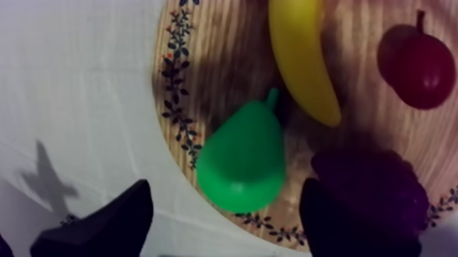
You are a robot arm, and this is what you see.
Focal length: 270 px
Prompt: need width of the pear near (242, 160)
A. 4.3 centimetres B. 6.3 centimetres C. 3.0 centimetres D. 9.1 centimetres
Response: B. 6.3 centimetres

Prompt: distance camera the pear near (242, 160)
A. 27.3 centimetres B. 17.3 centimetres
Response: B. 17.3 centimetres

